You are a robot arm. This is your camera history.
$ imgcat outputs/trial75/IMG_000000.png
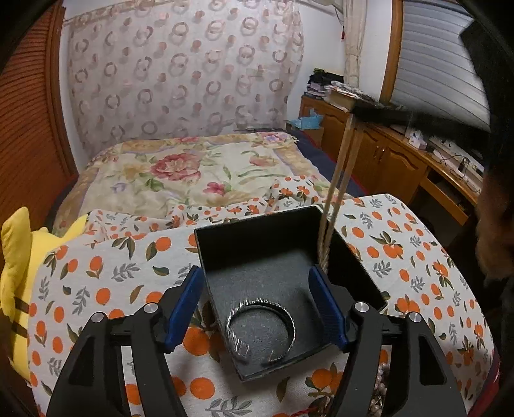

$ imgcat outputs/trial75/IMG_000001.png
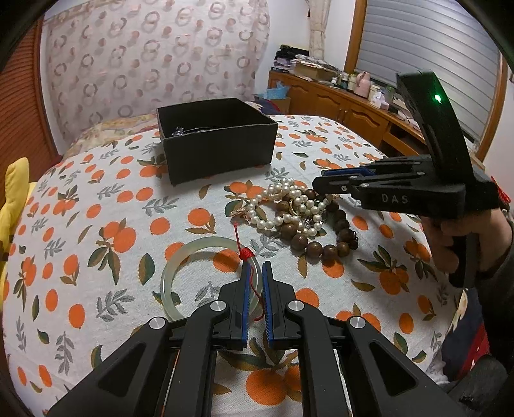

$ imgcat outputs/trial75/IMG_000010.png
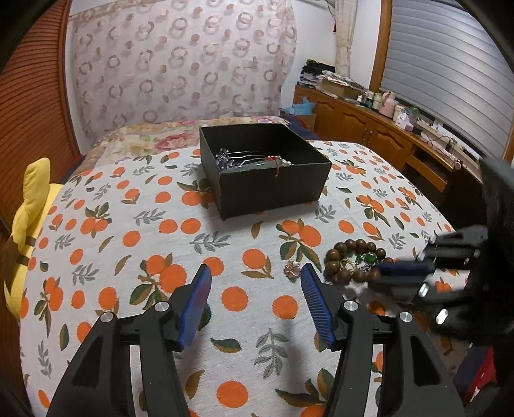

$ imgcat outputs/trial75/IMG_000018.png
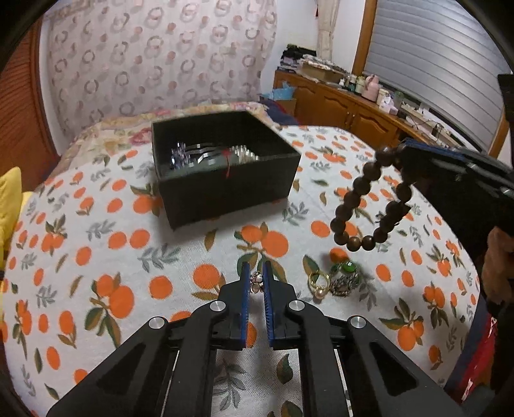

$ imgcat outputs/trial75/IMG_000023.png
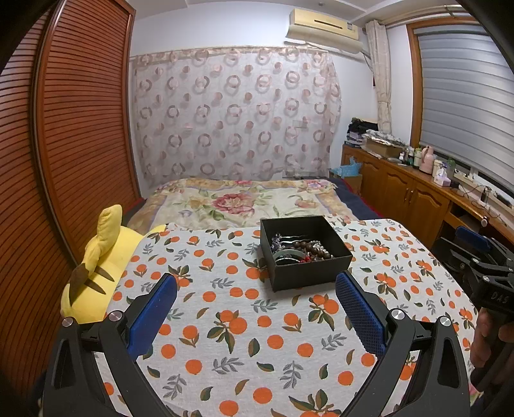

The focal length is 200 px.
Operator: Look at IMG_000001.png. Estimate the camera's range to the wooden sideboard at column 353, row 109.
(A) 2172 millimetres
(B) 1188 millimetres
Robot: B
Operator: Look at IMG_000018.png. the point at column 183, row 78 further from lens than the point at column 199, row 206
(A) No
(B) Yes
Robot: B
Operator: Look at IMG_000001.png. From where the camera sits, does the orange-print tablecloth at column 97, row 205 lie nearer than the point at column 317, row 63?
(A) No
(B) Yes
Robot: B
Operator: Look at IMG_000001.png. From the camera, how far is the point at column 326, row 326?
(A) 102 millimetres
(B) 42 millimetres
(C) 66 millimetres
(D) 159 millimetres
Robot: C
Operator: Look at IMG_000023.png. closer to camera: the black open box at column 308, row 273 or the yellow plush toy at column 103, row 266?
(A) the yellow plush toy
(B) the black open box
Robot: B
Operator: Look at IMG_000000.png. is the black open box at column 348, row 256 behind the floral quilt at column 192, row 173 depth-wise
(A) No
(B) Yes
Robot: A
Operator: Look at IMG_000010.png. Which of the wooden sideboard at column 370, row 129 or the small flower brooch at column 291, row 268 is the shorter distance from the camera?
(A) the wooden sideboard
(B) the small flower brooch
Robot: B
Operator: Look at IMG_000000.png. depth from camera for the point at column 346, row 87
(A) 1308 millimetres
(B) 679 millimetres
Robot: A
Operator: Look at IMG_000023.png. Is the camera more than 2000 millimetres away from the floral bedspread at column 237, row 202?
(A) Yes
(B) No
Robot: B
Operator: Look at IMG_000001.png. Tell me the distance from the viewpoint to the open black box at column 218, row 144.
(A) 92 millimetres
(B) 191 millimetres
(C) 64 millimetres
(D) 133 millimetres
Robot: B
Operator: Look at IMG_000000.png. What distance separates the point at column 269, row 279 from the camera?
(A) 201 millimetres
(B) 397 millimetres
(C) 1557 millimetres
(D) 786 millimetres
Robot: A
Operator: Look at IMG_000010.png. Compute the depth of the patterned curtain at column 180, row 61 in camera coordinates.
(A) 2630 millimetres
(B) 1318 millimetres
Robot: B
